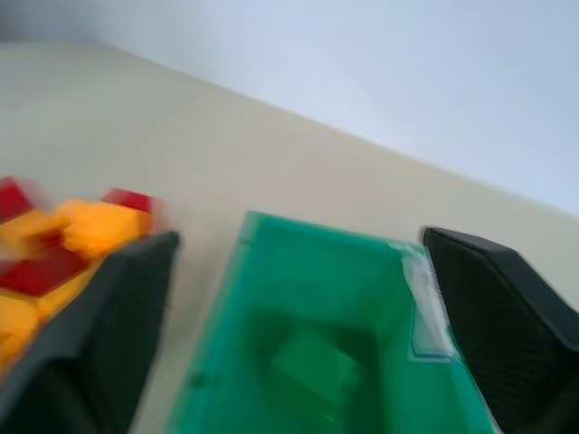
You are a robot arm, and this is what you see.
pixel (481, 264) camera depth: 7.3 cm.
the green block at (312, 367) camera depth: 20.6 cm.
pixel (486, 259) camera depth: 7.2 cm.
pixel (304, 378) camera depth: 20.0 cm.
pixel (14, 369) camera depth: 5.5 cm.
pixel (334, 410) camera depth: 19.5 cm.
